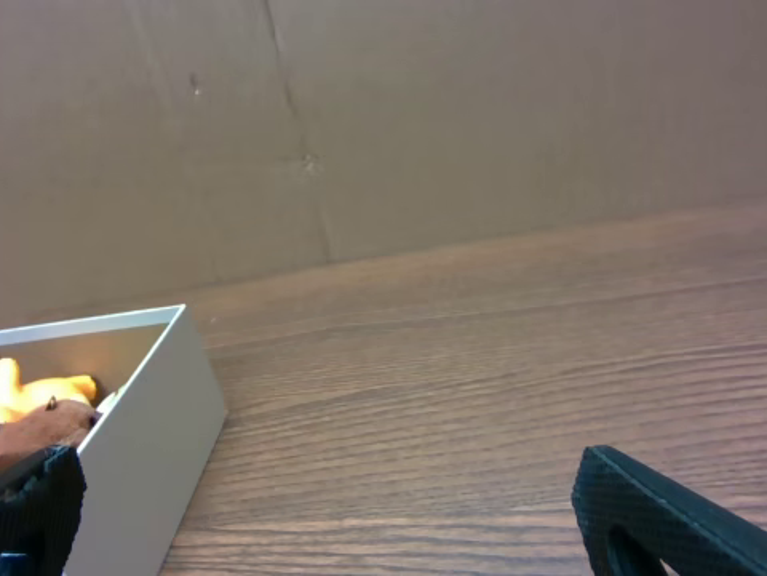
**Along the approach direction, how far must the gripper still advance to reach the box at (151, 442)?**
approx. 170 millimeters

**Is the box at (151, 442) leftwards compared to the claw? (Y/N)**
Y

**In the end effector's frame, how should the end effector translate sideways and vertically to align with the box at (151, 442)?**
left: 103 millimeters / down: 142 millimeters

